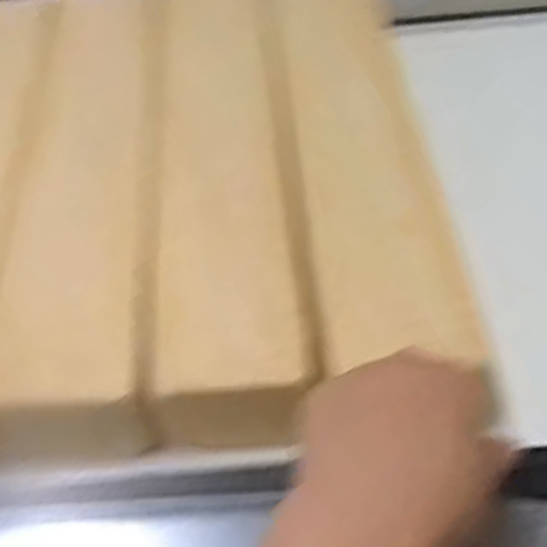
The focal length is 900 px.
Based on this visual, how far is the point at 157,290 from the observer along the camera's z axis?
0.46m

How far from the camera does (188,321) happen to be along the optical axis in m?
0.44

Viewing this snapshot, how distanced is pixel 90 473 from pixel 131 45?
30.4cm

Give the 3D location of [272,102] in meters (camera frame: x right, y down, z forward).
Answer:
(-0.001, -0.108, 0.558)

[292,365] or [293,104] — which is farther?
[293,104]

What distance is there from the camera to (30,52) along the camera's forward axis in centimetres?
60.0

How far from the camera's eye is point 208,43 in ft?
1.97

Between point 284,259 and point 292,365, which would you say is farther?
point 284,259

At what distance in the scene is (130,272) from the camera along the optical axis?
0.47 metres

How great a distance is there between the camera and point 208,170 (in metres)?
0.52

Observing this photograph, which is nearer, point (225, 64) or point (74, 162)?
point (74, 162)

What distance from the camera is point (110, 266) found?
1.537 ft

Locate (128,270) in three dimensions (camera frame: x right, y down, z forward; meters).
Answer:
(-0.076, -0.002, 0.466)

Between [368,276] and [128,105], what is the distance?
0.21m

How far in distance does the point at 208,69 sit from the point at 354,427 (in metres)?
0.32

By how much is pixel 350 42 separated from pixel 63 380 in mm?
309

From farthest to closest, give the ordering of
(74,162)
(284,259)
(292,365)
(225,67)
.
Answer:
(225,67) > (74,162) > (284,259) > (292,365)

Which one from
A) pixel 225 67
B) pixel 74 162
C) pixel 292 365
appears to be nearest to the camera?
pixel 292 365

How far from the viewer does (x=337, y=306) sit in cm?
44.3

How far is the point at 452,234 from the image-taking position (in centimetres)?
47.8

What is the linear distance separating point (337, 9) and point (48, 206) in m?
0.25

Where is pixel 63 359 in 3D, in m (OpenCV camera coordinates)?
(-0.101, 0.041, 0.429)

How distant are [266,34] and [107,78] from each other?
0.370 ft
